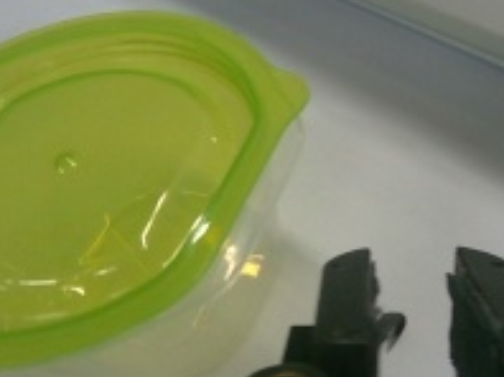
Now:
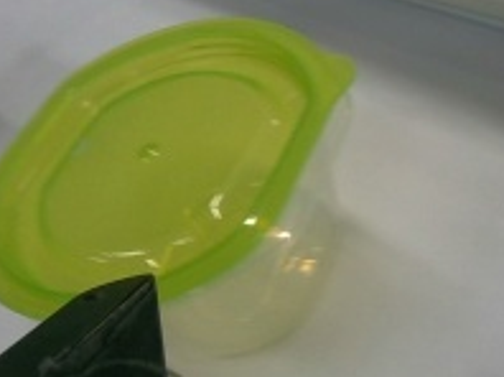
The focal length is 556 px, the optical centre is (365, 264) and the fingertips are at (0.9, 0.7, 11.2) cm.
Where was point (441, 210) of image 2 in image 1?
[388, 238]
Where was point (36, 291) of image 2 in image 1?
out of view
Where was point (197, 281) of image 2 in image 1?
[134, 320]
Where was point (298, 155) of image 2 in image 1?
[241, 181]
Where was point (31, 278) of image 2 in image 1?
out of view
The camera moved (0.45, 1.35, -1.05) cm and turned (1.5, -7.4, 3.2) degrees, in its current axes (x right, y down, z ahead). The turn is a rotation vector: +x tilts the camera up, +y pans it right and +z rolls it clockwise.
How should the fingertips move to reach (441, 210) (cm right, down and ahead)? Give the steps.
Same point in image 1: (388, 238)
Lens distortion: small
With the camera's turn undone = (388, 238) rotated by (-1.5, 7.4, -3.2) degrees = (460, 249)
Parallax in y = 249 - 210 = 39 px
Pixels from centre = 249 - 264 = -15 px
Depth = (focal length * move down - pixels from centre * move ahead) / parallax = (556 * 1.35 - (-15) * (-1.05)) / 39 = (750.6 - 15.75) / 39 = 734.85 / 39 = 18.8 cm
Right of the camera = (x - centre x) * depth / focal length = (441 - 365) * 18.8 / 556 = 2.6 cm
Down from the camera = (y - centre y) * depth / focal length = (210 - 264) * 18.8 / 556 = -1.8 cm
Offset = (right, down, depth) - fingertips = (2.6, -1.8, 18.8) - (0.9, 0.7, 11.2) = (1.7, -2.5, 7.6) cm
Between the fingers? no
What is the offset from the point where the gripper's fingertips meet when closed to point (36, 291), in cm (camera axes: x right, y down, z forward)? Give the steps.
Same point in image 1: out of view, so can't triangulate
Depth ~ 13.5 cm
Right of the camera = (x - centre x) * depth / focal length = (36 - 365) * 13.5 / 556 = -8.0 cm
Down from the camera = (y - centre y) * depth / focal length = (291 - 264) * 13.5 / 556 = 0.7 cm
Offset = (right, down, depth) - fingertips = (-8.0, 0.7, 13.5) - (0.9, 0.7, 11.2) = (-8.9, 0.0, 2.3) cm
Between the fingers? no
